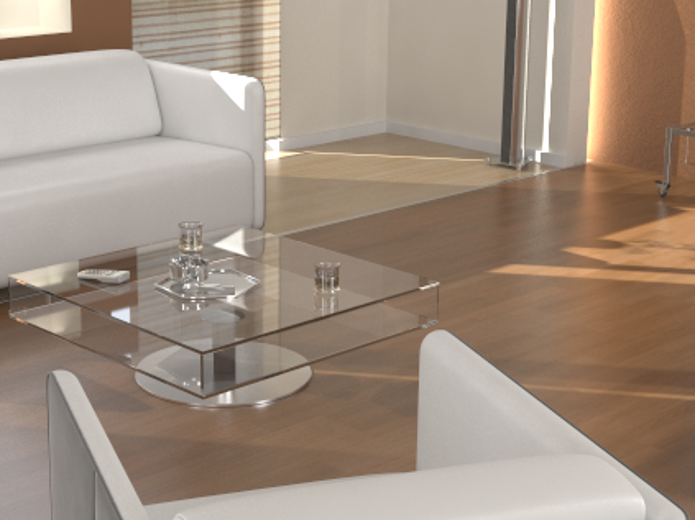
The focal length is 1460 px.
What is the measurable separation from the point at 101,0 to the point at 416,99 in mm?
2076

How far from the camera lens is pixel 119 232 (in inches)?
206

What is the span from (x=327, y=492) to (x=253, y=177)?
12.4ft

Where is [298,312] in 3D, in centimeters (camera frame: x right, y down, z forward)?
(-14, 14, 400)

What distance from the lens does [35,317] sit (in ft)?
14.1

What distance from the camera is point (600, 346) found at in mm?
4669

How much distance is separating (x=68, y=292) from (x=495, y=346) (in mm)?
1378

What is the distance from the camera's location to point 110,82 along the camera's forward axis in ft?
19.1

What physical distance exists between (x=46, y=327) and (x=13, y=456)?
541 millimetres

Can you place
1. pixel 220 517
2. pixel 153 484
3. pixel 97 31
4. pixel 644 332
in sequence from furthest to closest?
pixel 97 31
pixel 644 332
pixel 153 484
pixel 220 517

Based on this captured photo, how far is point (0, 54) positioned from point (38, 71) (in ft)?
1.83

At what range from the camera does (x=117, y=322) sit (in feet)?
14.0

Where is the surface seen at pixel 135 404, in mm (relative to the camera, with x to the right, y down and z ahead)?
(-600, 408, 4132)

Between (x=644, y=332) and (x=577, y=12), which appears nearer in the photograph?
(x=644, y=332)

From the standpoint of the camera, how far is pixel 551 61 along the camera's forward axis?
23.5 feet

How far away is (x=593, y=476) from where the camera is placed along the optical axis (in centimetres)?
204

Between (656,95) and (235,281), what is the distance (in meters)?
3.47

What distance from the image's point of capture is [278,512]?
1.90 m

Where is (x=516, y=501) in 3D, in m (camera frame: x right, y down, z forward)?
(0.23, 0.32, 1.96)

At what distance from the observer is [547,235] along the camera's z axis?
5.97 m

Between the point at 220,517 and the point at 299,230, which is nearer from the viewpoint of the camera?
the point at 220,517

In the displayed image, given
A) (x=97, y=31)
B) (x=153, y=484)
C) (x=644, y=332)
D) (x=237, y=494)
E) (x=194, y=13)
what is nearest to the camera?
(x=237, y=494)
